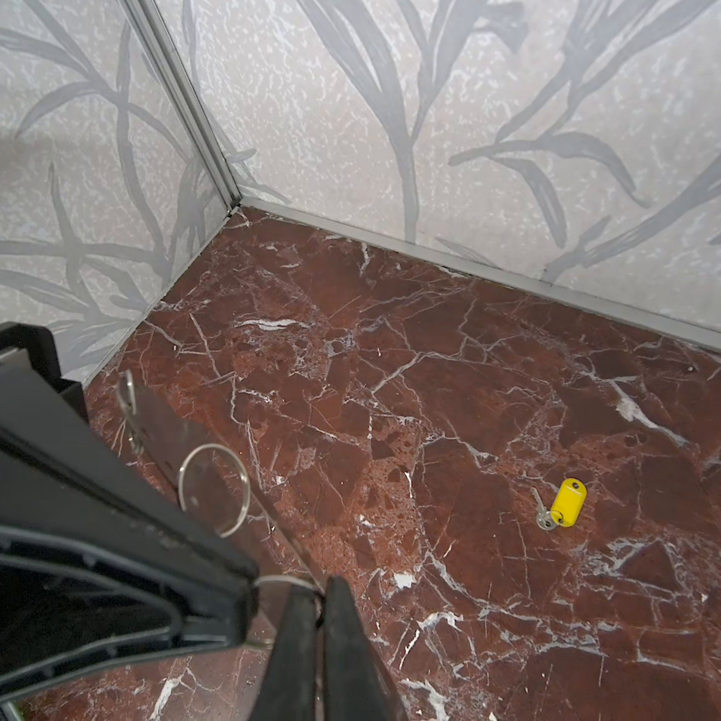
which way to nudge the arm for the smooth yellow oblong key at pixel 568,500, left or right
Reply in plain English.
For the smooth yellow oblong key at pixel 568,500, it's right.
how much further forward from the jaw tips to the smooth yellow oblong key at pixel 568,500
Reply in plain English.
240 mm along the approach axis.
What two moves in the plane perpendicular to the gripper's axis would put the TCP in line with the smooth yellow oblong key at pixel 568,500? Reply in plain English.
To center the smooth yellow oblong key at pixel 568,500 on the tool axis, the gripper moves 259 mm right and 210 mm down.
